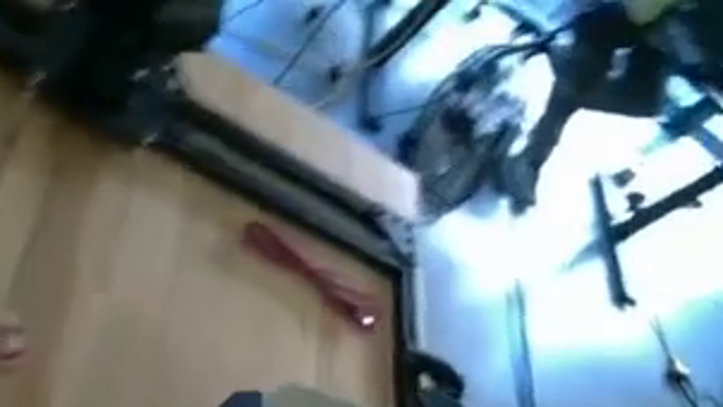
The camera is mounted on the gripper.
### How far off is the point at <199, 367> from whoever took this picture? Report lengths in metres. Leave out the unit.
0.61

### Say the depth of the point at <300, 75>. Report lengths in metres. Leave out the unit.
2.60

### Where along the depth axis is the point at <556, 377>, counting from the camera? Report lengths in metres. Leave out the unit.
2.71

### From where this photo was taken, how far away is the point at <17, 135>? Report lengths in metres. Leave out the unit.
0.62

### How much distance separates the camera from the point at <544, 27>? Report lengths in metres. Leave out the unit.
3.48

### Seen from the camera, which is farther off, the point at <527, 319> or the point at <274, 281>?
point at <527, 319>

